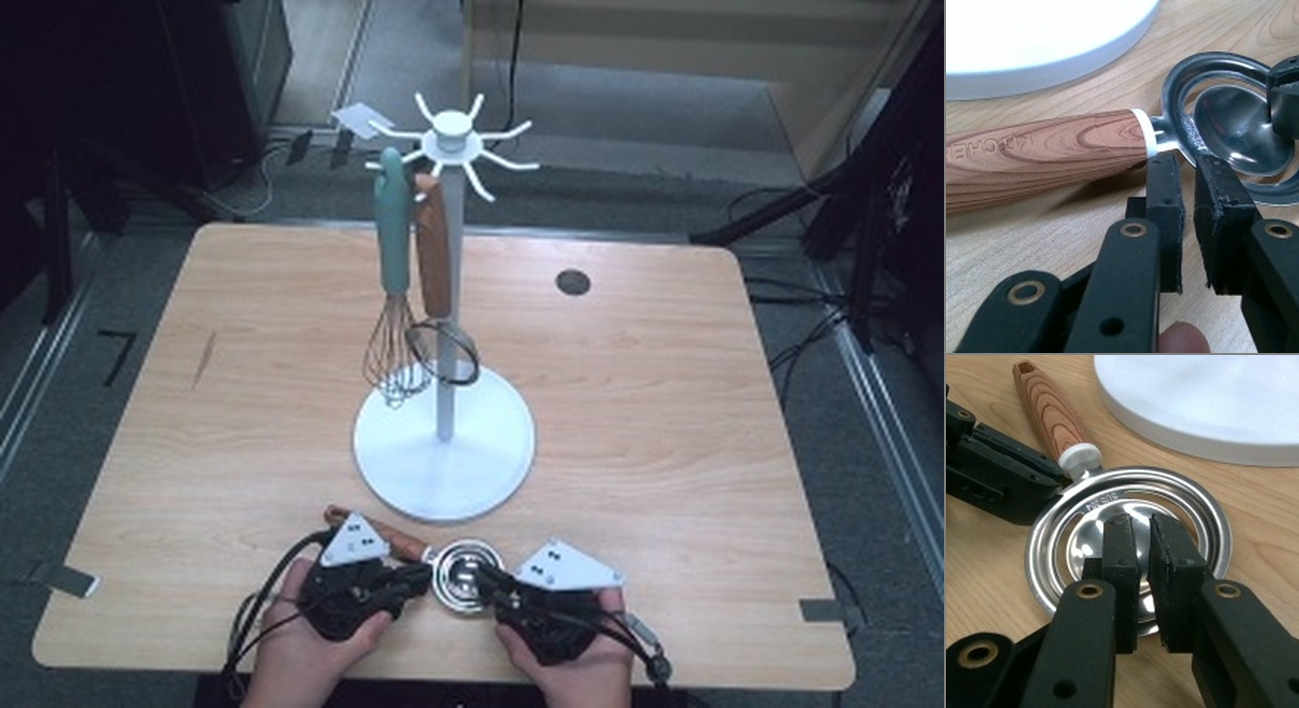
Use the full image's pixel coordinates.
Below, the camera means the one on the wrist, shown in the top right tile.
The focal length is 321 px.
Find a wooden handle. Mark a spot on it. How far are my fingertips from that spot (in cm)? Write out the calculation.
Where the fingertips would meet: at (1180, 197), depth ≈ 11.4 cm
Wooden handle: at (989, 158), depth ≈ 8.3 cm
Ahead = object depth - fingertip depth = 8.3 - 11.4 = -3.1 cm
Right of the fingertips ≈ -5.2 cm
Down from the fingertips ≈ -1.2 cm
Straight-line distance = √(ahead² + right² + down²) = √((-3.1)² + (-5.2)² + (-1.2)²) = 6.2 cm
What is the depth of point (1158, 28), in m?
0.154
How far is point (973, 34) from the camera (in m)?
0.107
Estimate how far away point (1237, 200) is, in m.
0.065
